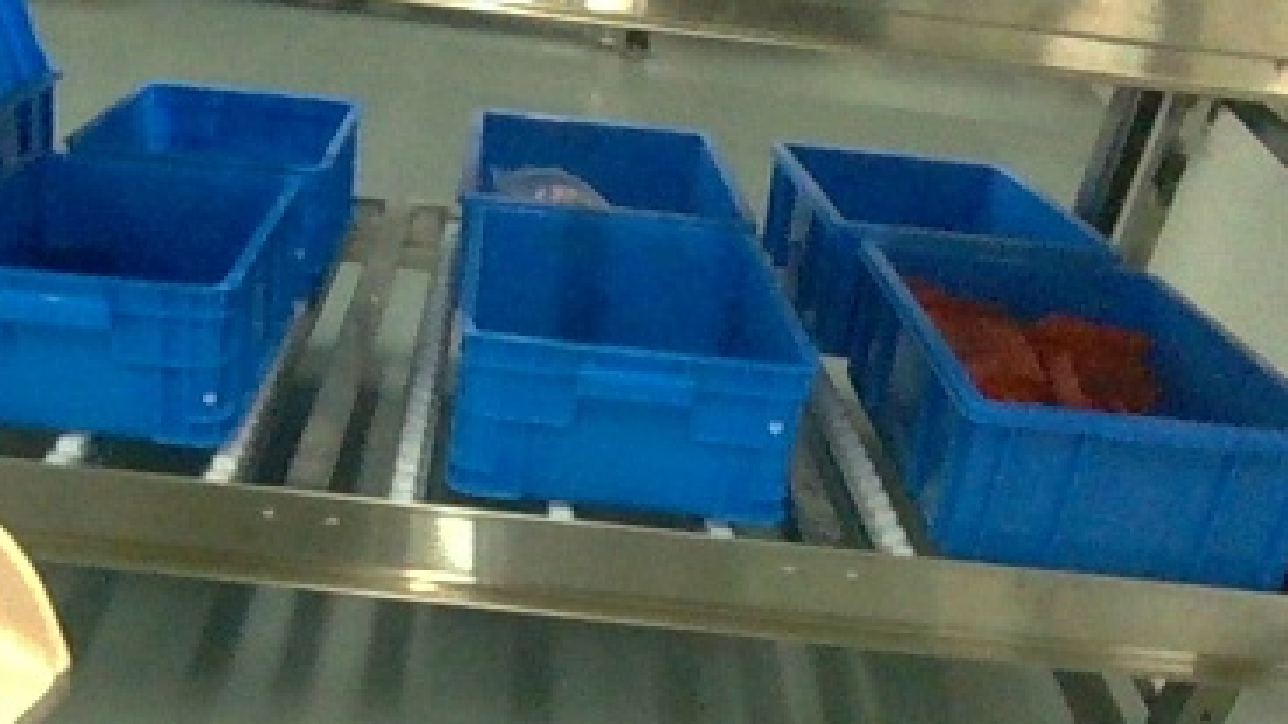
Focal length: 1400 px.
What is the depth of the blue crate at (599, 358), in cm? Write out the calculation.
Real size ≈ 32.2 cm
Opposite edges: (461, 346), (813, 378)
Size in pixels = √((813 - 461)² + (378 - 346)²) = 353 px
Depth = focal length × real size / size in pixels = 1400 × 32.2 / 353 = 127.7 cm
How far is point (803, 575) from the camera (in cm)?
131.0
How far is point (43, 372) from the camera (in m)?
1.341
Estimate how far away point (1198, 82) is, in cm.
102.0
